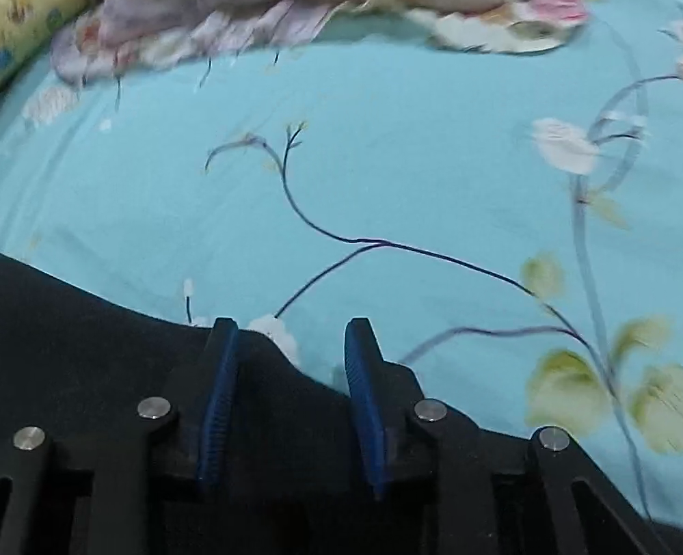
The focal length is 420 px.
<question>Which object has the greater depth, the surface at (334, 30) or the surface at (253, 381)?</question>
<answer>The surface at (334, 30).</answer>
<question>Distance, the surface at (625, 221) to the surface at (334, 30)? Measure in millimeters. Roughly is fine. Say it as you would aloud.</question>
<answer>Two hundred four millimetres.</answer>
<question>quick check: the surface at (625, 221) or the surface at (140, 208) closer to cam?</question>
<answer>The surface at (625, 221).</answer>
